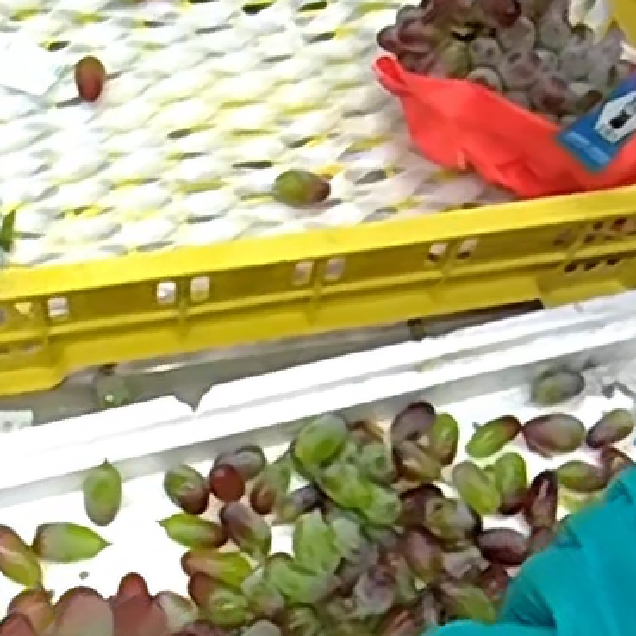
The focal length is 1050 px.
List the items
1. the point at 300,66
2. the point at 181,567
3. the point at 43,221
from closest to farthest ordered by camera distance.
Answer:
the point at 181,567
the point at 43,221
the point at 300,66

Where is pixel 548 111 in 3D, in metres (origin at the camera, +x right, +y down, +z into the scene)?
(0.120, -0.108, 0.559)

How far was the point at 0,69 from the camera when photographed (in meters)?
0.61

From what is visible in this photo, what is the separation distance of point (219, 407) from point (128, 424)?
0.151 ft

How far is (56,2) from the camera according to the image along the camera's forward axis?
0.65 metres

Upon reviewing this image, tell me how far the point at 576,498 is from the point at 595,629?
0.32 m

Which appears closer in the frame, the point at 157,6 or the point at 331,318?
the point at 331,318

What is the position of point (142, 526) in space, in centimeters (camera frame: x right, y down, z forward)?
(-8.6, 10.2, 51.0)

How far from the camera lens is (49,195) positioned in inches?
22.47

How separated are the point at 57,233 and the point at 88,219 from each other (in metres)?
0.02

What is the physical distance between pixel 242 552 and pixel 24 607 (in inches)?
6.66

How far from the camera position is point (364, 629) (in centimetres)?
48.9

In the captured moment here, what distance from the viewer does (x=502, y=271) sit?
1.973 ft

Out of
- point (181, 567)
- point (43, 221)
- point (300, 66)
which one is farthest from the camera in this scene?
point (300, 66)

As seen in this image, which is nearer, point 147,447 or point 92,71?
point 147,447

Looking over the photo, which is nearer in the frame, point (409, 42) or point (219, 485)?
point (219, 485)

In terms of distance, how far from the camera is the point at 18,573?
48.4 cm

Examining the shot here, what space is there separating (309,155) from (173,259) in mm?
146

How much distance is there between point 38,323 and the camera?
0.52 meters

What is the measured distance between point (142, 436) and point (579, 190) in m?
0.26

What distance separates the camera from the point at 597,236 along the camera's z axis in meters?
0.59

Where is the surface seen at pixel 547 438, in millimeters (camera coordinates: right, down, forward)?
(119, 63, 564)

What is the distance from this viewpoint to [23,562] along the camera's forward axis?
48.6 centimetres
